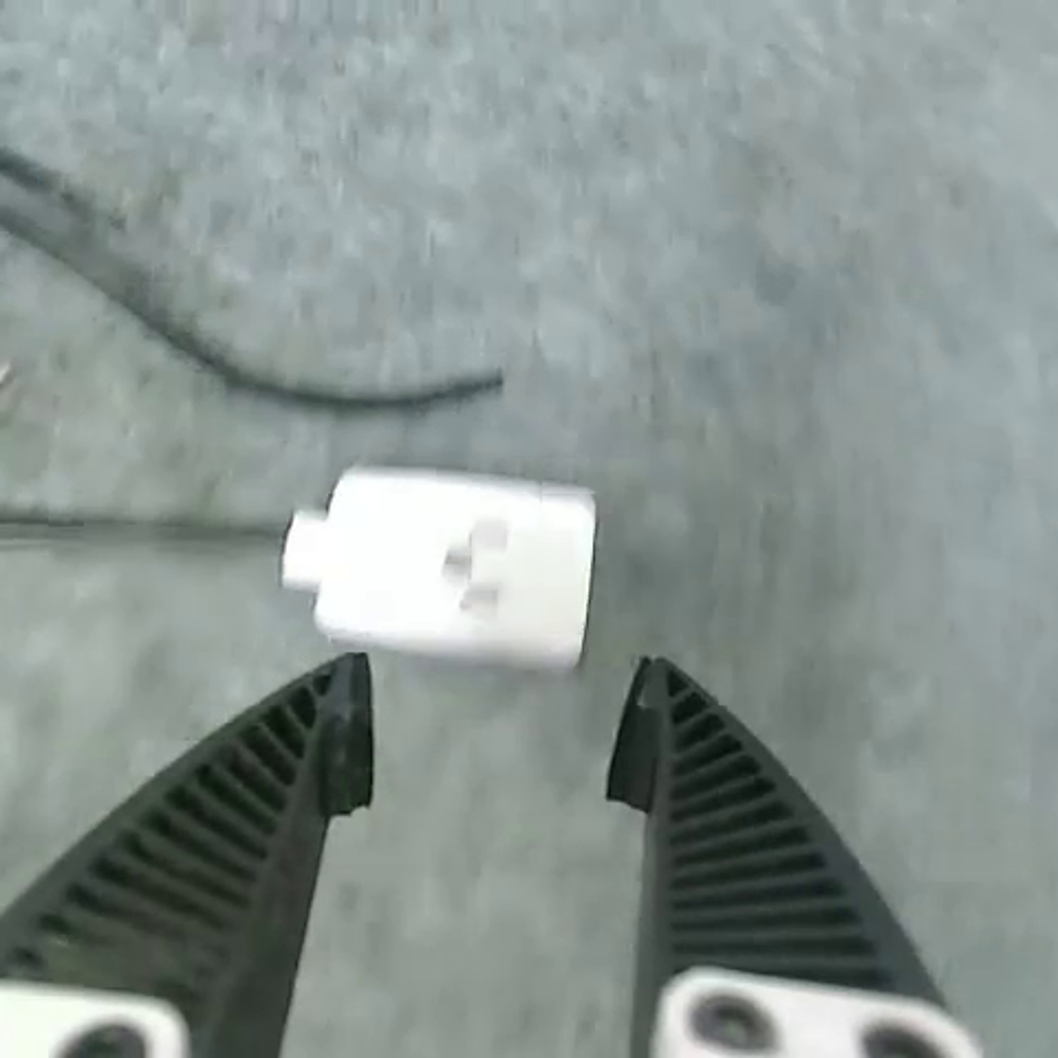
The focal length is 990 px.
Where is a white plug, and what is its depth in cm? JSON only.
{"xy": [424, 560], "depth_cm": 18.6}
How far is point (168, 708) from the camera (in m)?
0.193
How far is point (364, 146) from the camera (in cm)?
21.6
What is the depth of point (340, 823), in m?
0.195
